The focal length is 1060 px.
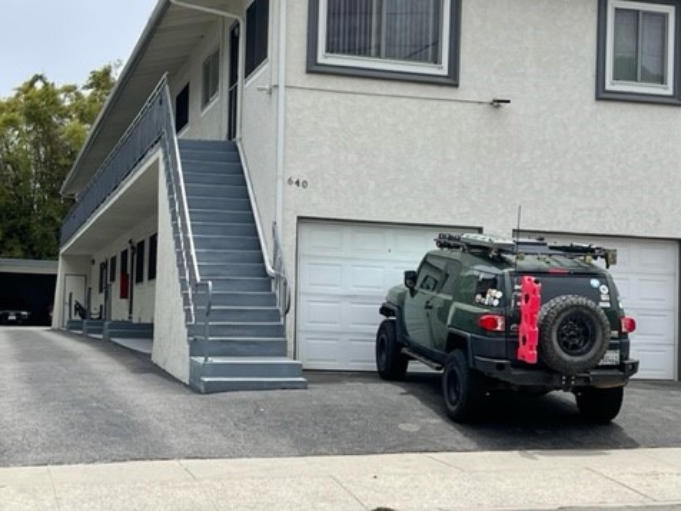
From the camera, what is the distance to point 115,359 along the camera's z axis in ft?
58.9

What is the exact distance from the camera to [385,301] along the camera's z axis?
616 inches

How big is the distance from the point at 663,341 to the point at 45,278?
41698 mm

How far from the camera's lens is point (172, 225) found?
52.4ft

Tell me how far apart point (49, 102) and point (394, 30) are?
39.9 m

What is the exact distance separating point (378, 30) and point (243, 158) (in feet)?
11.4

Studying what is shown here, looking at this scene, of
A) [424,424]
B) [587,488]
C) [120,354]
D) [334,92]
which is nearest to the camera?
[587,488]

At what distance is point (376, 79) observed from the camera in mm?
16282

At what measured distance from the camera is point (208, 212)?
17.0 m

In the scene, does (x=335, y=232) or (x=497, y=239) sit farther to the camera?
(x=335, y=232)

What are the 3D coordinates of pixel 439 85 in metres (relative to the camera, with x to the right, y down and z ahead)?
(1.54, -2.64, 16.50)

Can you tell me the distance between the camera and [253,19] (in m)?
17.8

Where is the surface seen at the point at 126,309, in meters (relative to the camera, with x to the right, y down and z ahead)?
(-6.19, 1.57, 30.65)

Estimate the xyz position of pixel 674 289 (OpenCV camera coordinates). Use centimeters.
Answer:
(552, 57, 1751)

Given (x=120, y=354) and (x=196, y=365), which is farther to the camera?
(x=120, y=354)

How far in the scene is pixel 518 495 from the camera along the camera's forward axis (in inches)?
375

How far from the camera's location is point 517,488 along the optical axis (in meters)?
9.76

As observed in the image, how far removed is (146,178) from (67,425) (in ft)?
30.1

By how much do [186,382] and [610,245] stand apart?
738cm

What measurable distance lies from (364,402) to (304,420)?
113 centimetres

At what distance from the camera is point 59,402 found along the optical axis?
42.0ft

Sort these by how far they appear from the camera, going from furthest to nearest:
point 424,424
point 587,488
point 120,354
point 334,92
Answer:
point 120,354
point 334,92
point 424,424
point 587,488

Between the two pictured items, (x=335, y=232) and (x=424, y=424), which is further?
(x=335, y=232)
